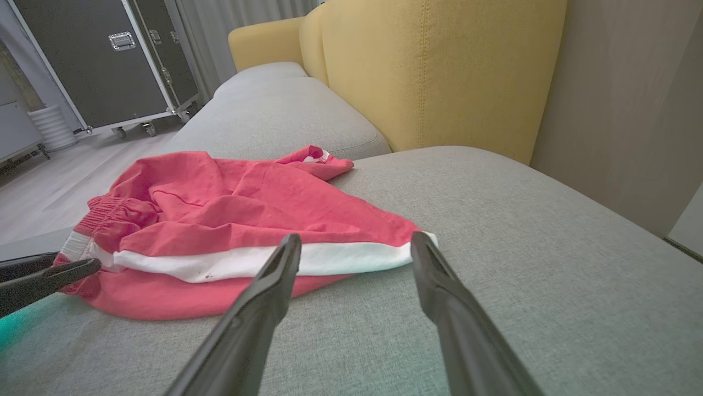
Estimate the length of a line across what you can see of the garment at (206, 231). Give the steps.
Real size ≈ 23.6 cm
Edges: (59, 254), (372, 206)
Size in pixels = √((372 - 59)² + (254 - 206)²) = 317 px
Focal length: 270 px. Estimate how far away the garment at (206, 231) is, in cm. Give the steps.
Distance = focal length · real size / size in pixels = 270 · 23.6 / 317 = 20.1 cm
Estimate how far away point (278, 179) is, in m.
0.25
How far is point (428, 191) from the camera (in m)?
0.29
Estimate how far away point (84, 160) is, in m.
1.93
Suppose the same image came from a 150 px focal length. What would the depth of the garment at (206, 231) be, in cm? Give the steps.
Distance = focal length · real size / size in pixels = 150 · 23.6 / 317 = 11.2 cm
